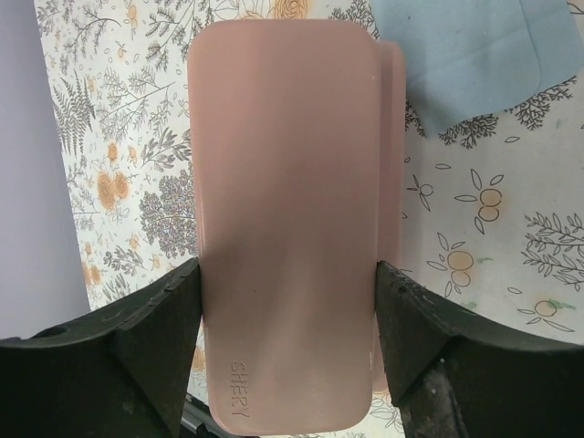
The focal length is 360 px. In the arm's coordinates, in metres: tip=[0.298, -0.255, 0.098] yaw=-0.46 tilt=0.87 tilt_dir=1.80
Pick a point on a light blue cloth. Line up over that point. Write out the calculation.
Light blue cloth: pixel (481, 55)
Spot straight below the gripper: (288, 268)
Offset right in the image ≈ 0.048 m
Offset up in the image ≈ 0.092 m
Image right, in the arm's axes = (cos(yaw), sin(yaw)) = (cos(-0.46), sin(-0.46)) = (0.896, -0.444)
Image up, in the arm's axes = (-sin(yaw), cos(yaw)) = (0.444, 0.896)
Move = offset right * image right + offset up * image up = 0.048 * (0.896, -0.444) + 0.092 * (0.444, 0.896) = (0.084, 0.061) m
Target = tip + move = (0.298, -0.255) + (0.084, 0.061) = (0.382, -0.194) m
Distance to move = sqrt(0.084^2 + 0.061^2) = 0.104 m
Already lined up (within 0.02 m)? 0.104 >= 0.02, so no
